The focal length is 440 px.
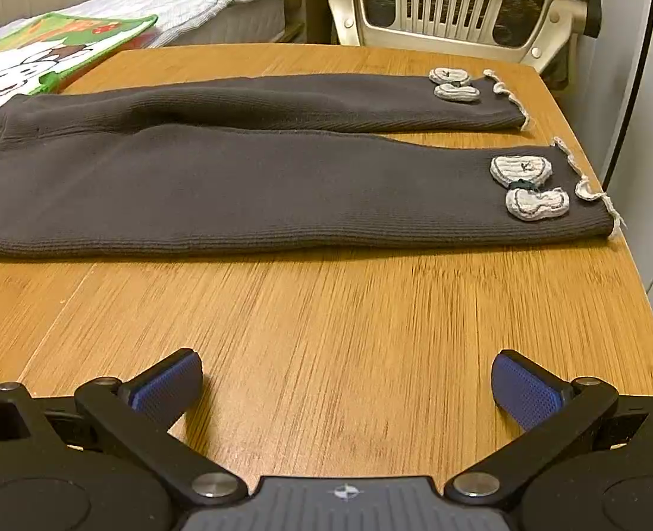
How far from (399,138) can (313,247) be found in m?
0.116

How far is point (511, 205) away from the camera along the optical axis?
0.207 m

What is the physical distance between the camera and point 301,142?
0.824 feet

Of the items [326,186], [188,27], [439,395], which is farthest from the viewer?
[188,27]

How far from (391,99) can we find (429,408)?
0.225m

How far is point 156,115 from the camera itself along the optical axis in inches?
10.46

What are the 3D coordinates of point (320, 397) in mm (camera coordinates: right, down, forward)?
(-2, 45, 146)

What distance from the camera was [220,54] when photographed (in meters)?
0.417

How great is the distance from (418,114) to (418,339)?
17.5 cm

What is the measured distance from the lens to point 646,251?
0.815 m

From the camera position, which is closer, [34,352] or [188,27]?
[34,352]

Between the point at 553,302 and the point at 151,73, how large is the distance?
0.405m

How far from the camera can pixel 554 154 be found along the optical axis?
242mm

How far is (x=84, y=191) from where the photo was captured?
0.740 feet

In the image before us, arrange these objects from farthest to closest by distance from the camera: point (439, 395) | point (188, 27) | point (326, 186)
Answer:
1. point (188, 27)
2. point (326, 186)
3. point (439, 395)

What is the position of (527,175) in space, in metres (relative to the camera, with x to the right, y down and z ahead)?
(0.111, -0.049, 0.222)

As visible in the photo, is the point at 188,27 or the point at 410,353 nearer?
the point at 410,353

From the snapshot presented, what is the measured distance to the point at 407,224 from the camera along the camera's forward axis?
20.1cm

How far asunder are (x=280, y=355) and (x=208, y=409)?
0.109 feet

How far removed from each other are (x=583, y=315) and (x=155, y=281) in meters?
0.190

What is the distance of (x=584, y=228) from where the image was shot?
20.0cm

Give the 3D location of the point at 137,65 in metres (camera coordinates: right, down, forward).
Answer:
(-0.210, -0.215, 0.414)

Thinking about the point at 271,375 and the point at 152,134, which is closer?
the point at 271,375
